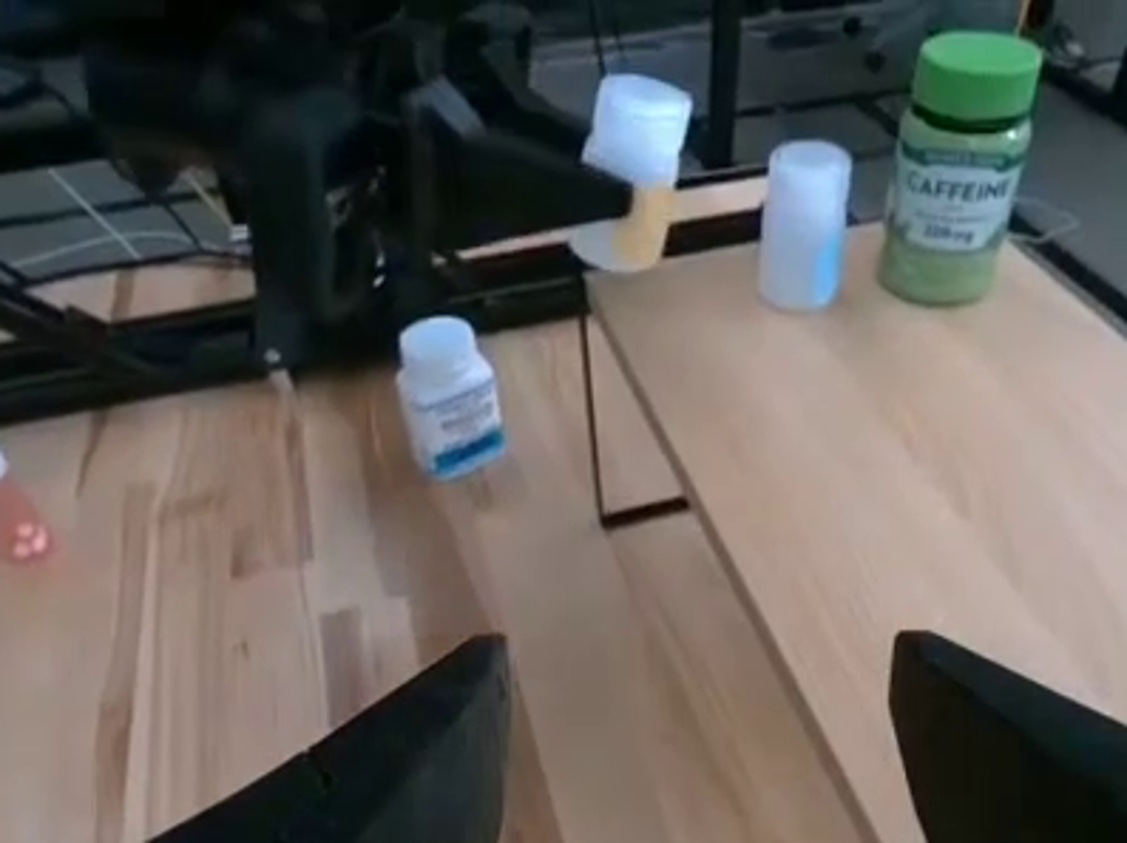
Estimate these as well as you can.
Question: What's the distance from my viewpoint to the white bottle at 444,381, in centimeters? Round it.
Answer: 49cm.

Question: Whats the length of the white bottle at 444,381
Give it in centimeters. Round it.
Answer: 9cm.

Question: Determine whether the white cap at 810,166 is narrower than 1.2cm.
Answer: No.

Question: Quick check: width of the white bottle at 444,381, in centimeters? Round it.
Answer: 5cm.

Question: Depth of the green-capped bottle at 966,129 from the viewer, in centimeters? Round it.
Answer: 33cm.

